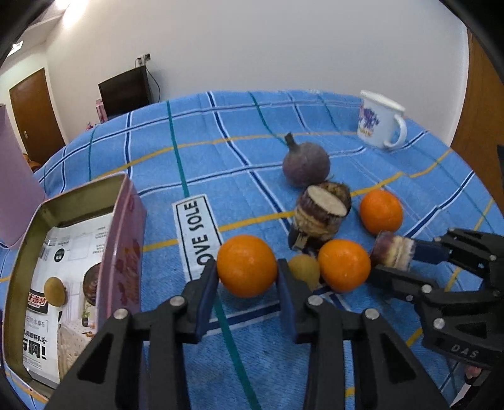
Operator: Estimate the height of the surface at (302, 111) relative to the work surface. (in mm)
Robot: Approximately 26 millimeters
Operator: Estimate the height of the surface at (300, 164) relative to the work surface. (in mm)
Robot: Approximately 32 millimeters
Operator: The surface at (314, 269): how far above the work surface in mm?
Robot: Approximately 21 millimeters
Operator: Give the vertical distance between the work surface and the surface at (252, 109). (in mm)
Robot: Approximately 31 millimeters
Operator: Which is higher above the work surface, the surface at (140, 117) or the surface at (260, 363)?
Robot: The surface at (140, 117)
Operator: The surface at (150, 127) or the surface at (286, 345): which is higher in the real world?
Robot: The surface at (150, 127)
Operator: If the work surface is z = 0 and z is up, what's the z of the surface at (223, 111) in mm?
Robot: Approximately 33 millimeters
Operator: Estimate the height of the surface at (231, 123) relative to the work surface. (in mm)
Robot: Approximately 18 millimeters
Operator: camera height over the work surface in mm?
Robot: Approximately 129 millimeters
